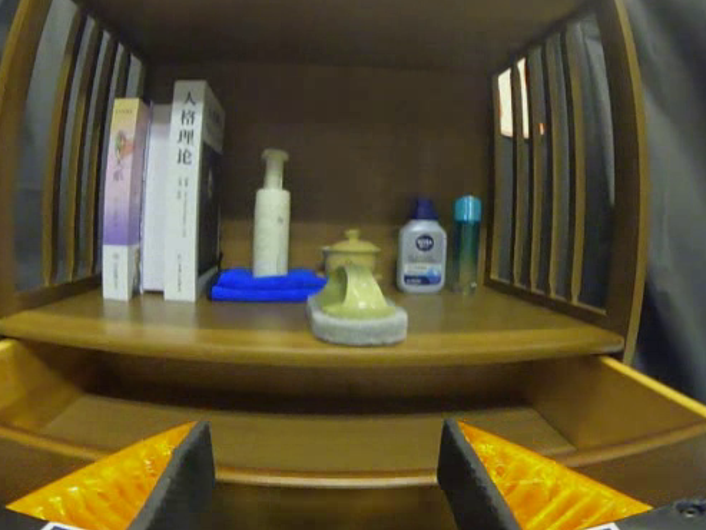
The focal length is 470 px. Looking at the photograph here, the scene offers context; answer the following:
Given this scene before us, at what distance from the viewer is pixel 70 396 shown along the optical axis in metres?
0.37

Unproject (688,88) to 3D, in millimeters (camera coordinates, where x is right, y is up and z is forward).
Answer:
(810, 471, 833)

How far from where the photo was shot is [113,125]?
40.8 centimetres

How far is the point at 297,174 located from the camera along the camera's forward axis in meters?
0.63

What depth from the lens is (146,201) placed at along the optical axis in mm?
464

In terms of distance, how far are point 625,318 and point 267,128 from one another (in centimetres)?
51.6

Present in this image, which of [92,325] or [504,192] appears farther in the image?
[504,192]

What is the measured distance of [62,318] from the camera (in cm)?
32.9

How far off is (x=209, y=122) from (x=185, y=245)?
0.16m

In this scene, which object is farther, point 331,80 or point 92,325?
point 331,80

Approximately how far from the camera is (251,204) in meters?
0.62

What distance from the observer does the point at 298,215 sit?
631 millimetres

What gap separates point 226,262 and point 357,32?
1.251 feet

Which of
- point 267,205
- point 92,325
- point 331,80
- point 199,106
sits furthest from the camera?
point 331,80

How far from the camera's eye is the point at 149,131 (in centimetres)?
45.4

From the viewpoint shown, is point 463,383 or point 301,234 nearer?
point 463,383

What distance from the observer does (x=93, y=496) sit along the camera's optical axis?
88 mm

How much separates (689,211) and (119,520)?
1.13m

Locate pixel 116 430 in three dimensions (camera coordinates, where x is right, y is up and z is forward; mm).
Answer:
(-198, -163, 339)

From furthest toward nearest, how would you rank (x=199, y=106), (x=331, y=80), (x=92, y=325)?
(x=331, y=80), (x=199, y=106), (x=92, y=325)

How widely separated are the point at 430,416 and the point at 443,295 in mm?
184

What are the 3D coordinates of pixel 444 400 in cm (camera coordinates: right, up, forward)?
(9.5, -16.0, 45.9)

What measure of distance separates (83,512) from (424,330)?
0.33m
